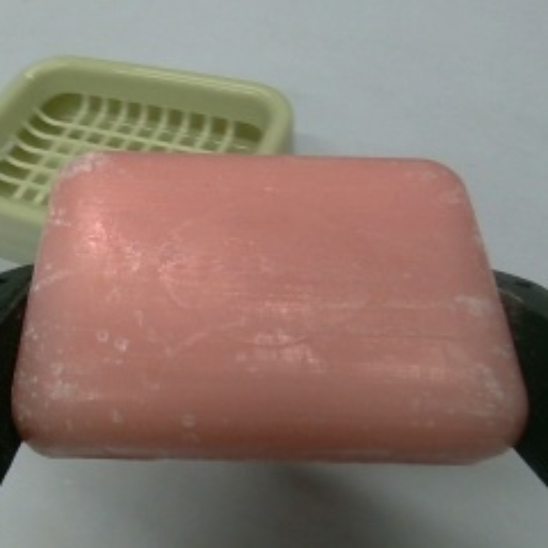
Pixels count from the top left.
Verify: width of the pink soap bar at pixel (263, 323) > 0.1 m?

No

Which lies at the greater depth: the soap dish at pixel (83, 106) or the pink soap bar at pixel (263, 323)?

I think the soap dish.

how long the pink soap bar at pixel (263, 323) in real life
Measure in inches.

2.8 in, roughly.

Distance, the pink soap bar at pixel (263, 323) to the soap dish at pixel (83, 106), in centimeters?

They're about 17.8 cm apart.

